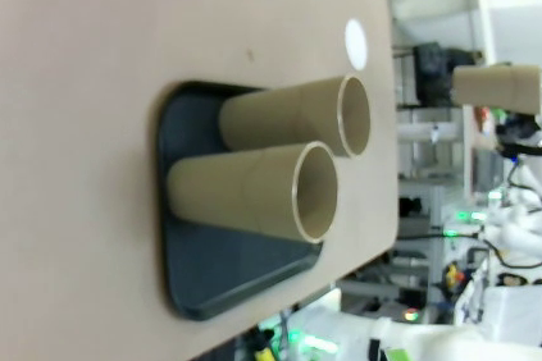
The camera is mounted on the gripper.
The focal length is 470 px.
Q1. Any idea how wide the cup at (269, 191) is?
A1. 7.1 cm

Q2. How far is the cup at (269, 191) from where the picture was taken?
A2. 37.9 cm

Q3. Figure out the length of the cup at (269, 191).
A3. 16.5 cm

